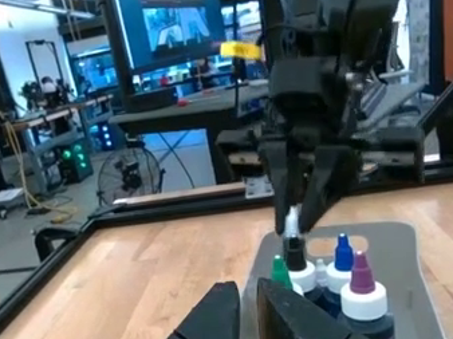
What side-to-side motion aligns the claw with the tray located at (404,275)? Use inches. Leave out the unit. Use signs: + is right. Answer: 6.9
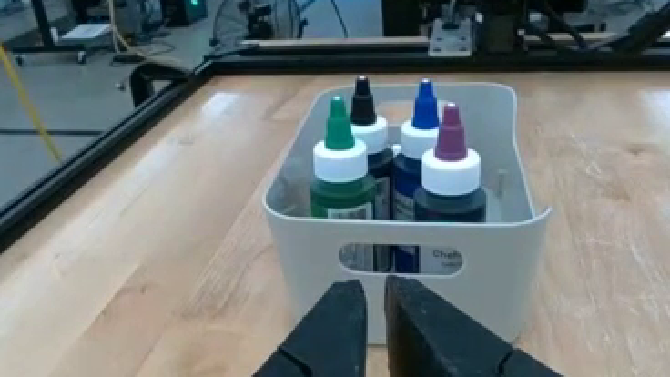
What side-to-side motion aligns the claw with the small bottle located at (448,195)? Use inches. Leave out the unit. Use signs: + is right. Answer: 2.1
